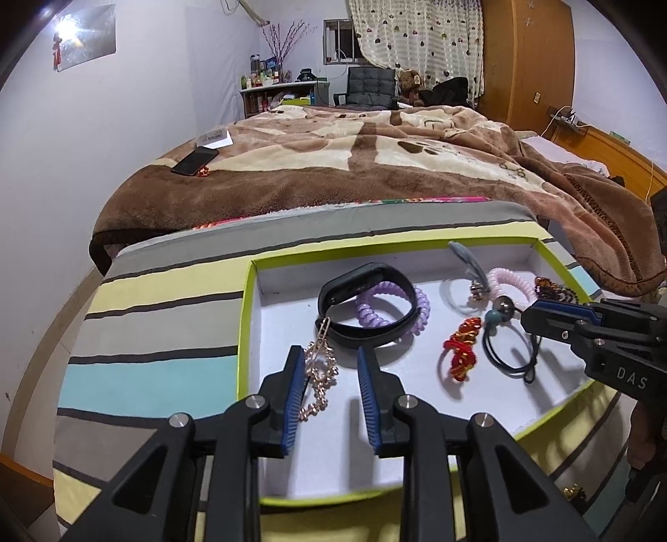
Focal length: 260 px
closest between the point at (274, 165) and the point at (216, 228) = The point at (216, 228).
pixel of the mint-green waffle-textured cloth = No mint-green waffle-textured cloth visible.
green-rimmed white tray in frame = Yes.
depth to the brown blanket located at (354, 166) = 555 millimeters.
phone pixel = (194, 161)
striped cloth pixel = (154, 324)
